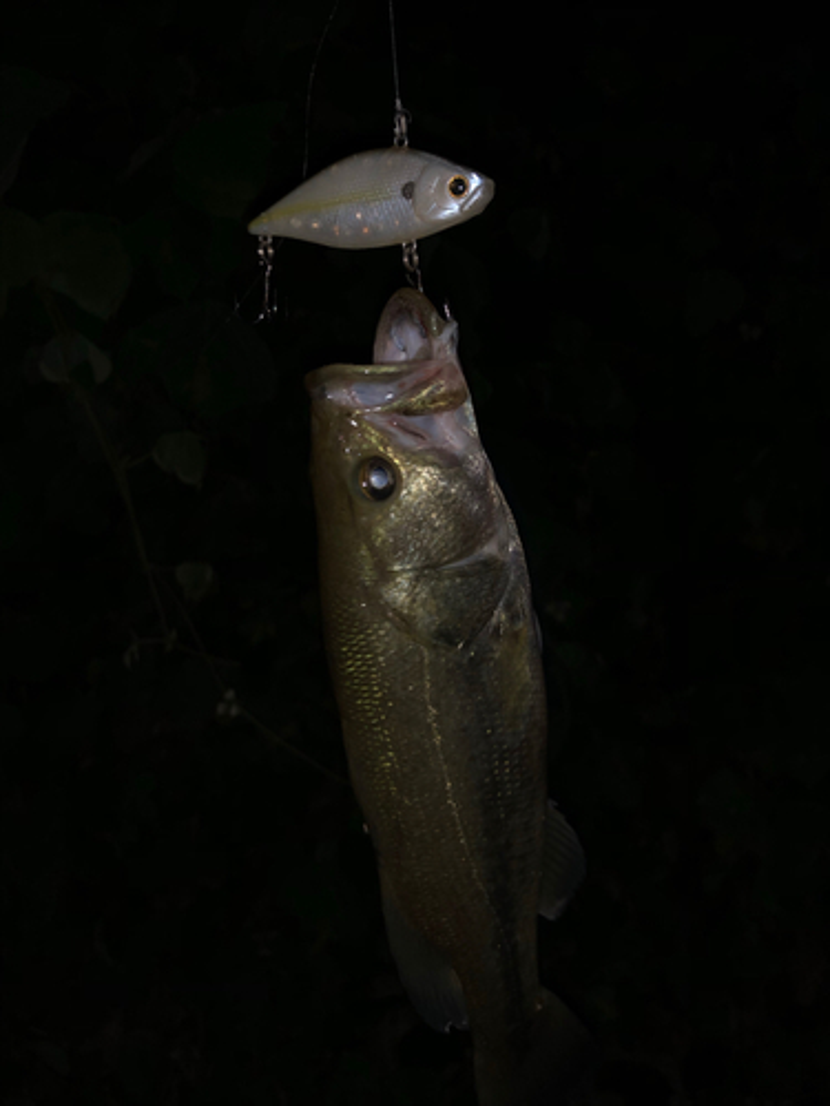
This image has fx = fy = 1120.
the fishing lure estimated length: 7.3 cm
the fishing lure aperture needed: 2.8 cm
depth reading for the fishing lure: 33.0 cm
